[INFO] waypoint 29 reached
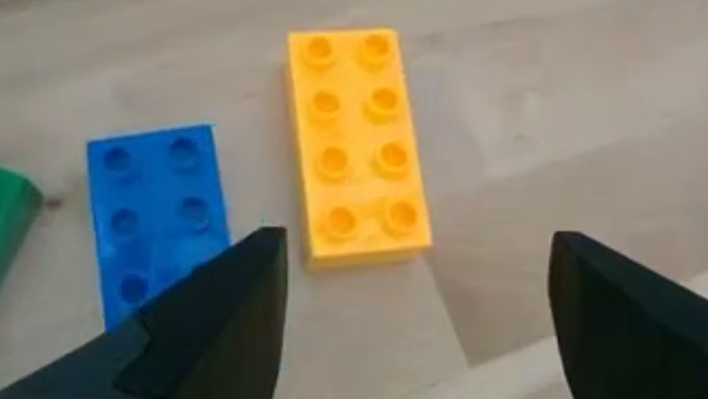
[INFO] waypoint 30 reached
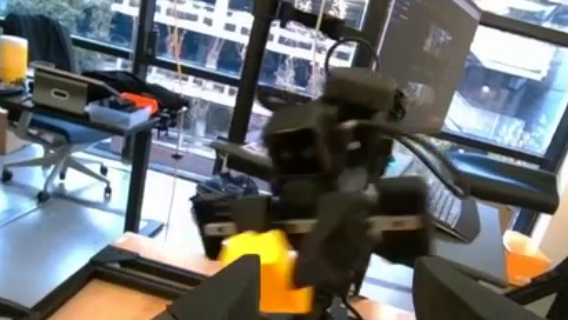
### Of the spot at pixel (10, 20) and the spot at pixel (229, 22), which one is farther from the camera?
The spot at pixel (229, 22).

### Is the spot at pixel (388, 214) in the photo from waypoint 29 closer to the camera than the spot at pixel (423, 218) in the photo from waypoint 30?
Yep.

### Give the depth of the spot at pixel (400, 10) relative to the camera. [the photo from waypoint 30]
89.2 centimeters.

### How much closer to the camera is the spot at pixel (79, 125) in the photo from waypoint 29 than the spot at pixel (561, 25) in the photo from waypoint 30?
291.1 centimeters.

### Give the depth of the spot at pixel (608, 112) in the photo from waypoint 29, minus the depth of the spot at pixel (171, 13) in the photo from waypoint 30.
-324.2 centimeters.

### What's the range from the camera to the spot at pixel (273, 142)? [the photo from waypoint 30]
36.3 centimeters.

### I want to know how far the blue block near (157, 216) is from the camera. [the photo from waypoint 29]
17.4 centimeters.

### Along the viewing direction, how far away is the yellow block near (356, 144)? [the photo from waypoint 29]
19.1 centimeters.

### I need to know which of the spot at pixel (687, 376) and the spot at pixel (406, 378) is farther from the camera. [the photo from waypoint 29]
The spot at pixel (406, 378).

